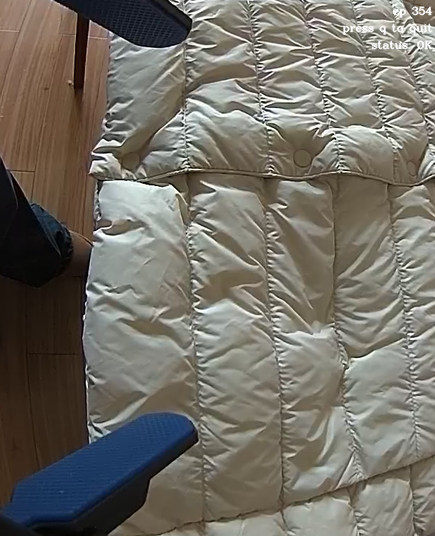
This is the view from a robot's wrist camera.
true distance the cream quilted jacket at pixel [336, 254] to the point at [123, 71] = 173 mm
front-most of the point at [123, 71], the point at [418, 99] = the point at [123, 71]
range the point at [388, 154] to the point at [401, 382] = 149 mm
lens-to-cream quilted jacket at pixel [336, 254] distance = 262 mm
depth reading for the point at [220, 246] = 231 mm
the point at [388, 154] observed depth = 270 mm
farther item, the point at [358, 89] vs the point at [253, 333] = the point at [358, 89]
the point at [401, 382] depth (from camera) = 251 mm
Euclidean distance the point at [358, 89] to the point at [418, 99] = 59 mm
